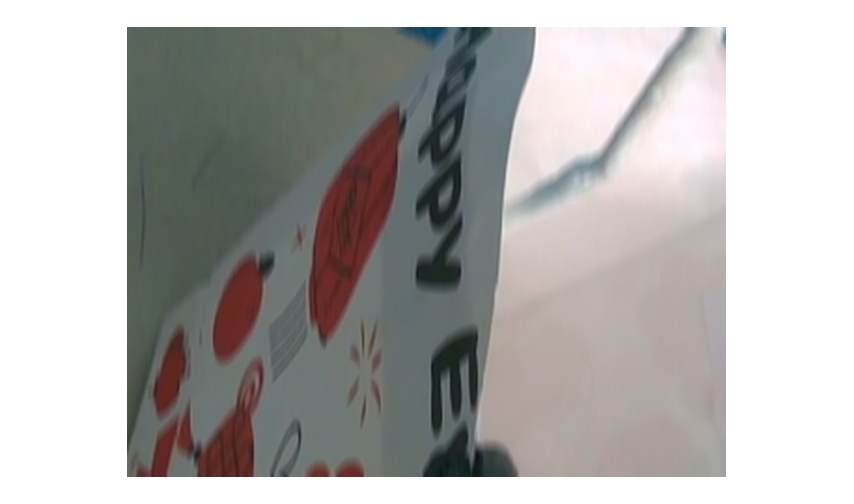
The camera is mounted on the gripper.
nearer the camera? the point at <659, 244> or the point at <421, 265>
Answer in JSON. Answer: {"answer": "point at <421, 265>"}
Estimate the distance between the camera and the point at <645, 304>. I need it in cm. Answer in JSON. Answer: {"answer_cm": 22.3}
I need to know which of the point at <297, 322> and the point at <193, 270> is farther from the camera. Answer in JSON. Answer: {"answer": "point at <193, 270>"}
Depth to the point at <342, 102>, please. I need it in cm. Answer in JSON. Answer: {"answer_cm": 47.6}
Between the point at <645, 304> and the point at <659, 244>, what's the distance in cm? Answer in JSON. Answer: {"answer_cm": 1.9}
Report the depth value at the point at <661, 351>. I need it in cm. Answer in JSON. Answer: {"answer_cm": 21.9}
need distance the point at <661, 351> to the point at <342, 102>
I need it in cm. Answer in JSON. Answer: {"answer_cm": 31.3}
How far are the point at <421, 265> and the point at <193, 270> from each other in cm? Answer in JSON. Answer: {"answer_cm": 27.5}
